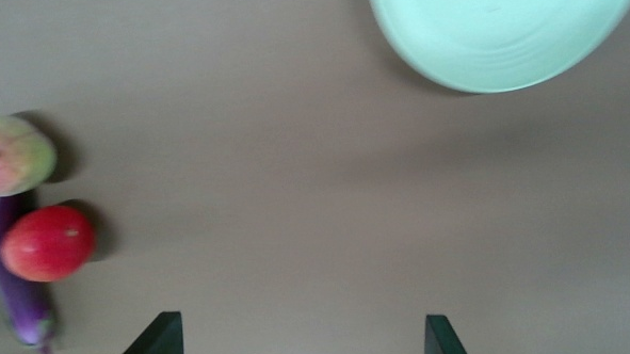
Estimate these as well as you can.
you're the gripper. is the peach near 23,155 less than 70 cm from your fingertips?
yes
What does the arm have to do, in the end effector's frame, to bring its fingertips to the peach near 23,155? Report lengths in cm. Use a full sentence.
Move the gripper 27.8 cm to the left, 5.1 cm up and 22.8 cm forward.
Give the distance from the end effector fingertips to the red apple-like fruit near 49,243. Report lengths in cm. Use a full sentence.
From the fingertips, the distance to the red apple-like fruit near 49,243 comes to 36.6 cm.
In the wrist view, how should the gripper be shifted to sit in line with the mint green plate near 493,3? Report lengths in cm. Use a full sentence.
To center the mint green plate near 493,3 on the tool axis, the gripper moves 15.3 cm to the right and 18.6 cm up.
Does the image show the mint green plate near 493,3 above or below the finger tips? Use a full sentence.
The mint green plate near 493,3 appears above the finger tips in the image.
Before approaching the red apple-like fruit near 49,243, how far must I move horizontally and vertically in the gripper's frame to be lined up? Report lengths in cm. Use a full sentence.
Move the gripper 27.1 cm to the left and 3.8 cm down.
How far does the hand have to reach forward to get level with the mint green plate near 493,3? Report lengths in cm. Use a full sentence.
The gripper's remaining advance to be level with the mint green plate near 493,3 is 22.3 cm.
